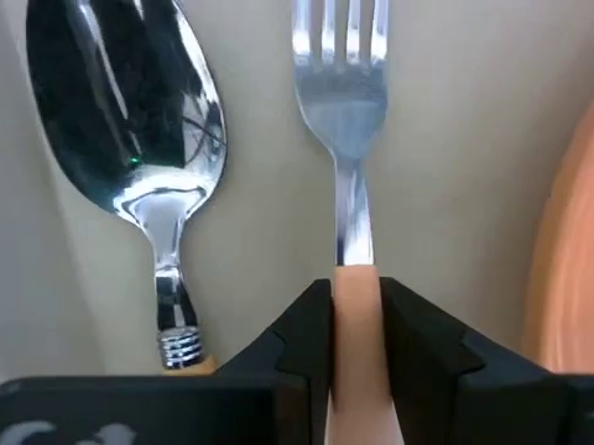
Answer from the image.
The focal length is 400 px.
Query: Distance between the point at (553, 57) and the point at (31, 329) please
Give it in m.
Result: 0.166 m.
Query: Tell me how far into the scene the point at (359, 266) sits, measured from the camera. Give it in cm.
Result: 9.4 cm.
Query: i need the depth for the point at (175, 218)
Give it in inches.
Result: 4.3 in.
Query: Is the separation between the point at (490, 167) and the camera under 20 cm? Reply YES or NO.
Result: YES.
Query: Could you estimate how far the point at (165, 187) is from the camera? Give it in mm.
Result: 109 mm.
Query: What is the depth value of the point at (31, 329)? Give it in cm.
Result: 11.1 cm.
